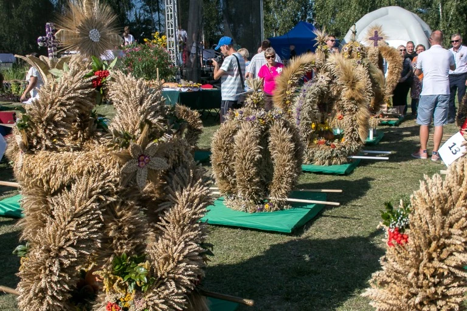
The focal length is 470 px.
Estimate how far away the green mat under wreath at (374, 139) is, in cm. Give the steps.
Opposite edges: (365, 145), (383, 131)
True size ≈ 43.4 cm
Size in pixels = √((383 − 365)² + (145 − 131)²) = 23 px
Distance from the camera = focal length × true size ÷ size in pixels = 470 × 43.4 ÷ 23 = 886.9 cm
